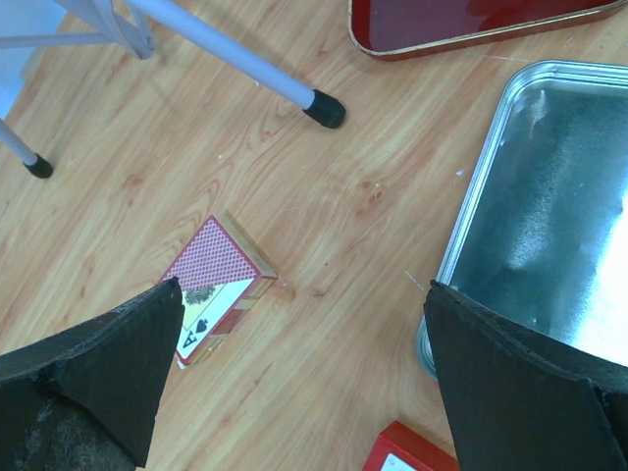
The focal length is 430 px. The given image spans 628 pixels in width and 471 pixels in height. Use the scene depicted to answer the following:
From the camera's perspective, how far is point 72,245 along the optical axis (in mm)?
402

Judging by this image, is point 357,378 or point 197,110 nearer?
point 357,378

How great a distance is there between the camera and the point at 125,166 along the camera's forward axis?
386mm

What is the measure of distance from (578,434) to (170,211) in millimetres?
332

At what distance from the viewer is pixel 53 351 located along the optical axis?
8.3cm

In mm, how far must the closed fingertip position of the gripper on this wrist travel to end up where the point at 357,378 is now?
135

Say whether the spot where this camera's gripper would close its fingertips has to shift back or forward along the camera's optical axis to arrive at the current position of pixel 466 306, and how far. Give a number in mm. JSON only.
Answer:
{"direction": "back", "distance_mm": 32}

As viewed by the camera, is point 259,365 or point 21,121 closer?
point 259,365

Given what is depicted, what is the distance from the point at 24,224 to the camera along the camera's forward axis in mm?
443

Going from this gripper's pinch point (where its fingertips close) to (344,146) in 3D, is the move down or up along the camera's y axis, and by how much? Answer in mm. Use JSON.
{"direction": "up", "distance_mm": 79}

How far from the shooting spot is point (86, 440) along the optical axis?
0.271ft

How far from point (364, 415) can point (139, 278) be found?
8.55 inches

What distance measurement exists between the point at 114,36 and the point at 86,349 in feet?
1.016

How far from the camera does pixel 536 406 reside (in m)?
0.079

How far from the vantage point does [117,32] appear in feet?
1.004

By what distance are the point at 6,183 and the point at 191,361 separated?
1.136ft

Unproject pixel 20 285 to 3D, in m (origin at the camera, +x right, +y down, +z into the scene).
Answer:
(-0.304, 0.051, 0.429)

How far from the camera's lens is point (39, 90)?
0.469m

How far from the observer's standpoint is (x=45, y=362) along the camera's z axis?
0.075 meters

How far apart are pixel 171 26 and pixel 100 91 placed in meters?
0.235

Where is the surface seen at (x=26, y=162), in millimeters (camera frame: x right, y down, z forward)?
(-281, -71, 407)

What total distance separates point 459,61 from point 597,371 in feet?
0.767

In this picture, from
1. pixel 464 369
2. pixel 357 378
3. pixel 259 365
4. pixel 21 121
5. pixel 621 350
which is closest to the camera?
pixel 464 369

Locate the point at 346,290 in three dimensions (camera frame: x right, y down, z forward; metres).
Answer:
(0.021, 0.036, 0.273)

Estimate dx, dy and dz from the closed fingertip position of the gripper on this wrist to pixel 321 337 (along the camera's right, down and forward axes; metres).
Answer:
(0.009, 0.047, 0.127)

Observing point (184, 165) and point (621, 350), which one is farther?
point (184, 165)

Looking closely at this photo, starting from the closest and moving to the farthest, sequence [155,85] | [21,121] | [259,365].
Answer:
1. [259,365]
2. [155,85]
3. [21,121]
